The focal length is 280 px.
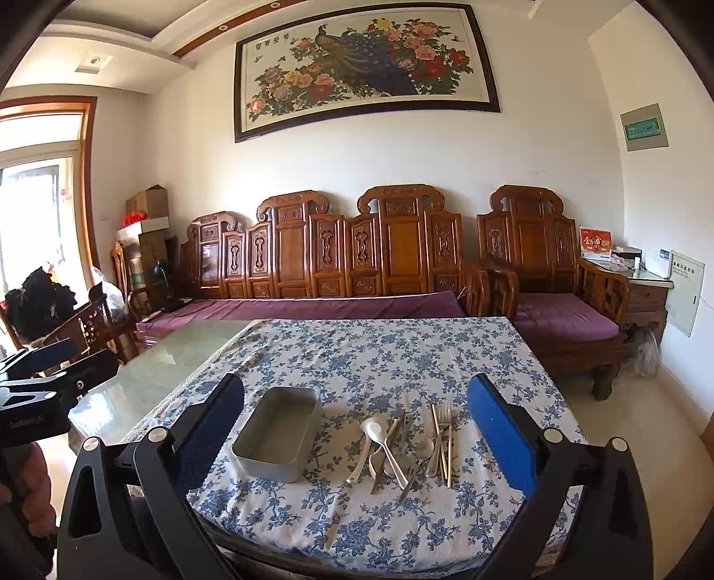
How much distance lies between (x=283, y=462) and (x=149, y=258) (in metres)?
2.07

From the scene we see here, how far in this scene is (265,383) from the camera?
0.67 meters

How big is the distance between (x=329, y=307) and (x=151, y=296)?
1.39 metres

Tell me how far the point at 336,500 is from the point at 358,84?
1.98 meters

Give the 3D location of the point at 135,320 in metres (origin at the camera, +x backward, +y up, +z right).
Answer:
(-1.503, -0.136, -1.573)

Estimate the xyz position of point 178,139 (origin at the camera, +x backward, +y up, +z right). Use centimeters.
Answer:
(-169.6, 139.4, -152.4)

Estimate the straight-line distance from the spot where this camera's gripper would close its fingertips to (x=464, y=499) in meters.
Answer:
0.36

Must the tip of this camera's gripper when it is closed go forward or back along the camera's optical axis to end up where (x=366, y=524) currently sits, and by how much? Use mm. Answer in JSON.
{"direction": "forward", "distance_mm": 168}

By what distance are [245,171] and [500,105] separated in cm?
180.8

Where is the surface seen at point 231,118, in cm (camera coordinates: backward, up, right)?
(-158.3, 137.6, -93.7)

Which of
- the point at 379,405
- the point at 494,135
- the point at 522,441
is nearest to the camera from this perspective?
the point at 522,441

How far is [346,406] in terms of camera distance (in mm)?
569

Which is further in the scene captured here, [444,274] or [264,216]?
[264,216]

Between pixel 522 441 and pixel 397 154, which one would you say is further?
pixel 397 154

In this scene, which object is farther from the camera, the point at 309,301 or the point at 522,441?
the point at 309,301

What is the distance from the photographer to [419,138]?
1.44m

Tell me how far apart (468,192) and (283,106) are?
53.44 inches

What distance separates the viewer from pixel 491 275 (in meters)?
1.06

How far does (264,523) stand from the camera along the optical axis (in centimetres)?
29.6

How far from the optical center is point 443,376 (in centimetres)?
63.5

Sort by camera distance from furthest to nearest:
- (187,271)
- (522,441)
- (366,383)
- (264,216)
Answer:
(187,271), (264,216), (366,383), (522,441)

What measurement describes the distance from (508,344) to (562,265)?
108.7 cm

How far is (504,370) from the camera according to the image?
24.23 inches

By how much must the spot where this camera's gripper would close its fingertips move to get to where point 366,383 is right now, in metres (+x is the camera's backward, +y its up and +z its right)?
(-0.515, -0.161, 0.024)

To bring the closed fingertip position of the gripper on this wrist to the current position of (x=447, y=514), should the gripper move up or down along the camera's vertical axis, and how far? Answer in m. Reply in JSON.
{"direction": "down", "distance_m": 0.274}

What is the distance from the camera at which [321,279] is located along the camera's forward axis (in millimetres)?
1701

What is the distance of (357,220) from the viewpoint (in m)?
1.62
